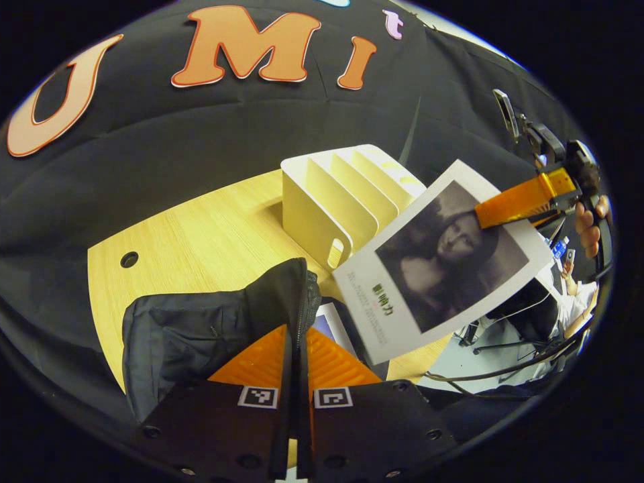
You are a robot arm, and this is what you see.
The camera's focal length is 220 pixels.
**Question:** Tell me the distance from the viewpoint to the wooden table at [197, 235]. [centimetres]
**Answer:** 45.6 cm

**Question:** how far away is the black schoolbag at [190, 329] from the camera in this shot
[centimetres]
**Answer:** 26.6 cm

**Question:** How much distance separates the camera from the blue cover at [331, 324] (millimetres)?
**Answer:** 358 mm

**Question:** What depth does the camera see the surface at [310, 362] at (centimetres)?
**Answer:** 9.3 cm

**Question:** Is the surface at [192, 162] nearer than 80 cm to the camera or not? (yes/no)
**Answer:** yes

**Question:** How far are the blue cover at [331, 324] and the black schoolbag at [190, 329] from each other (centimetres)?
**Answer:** 24.2 cm

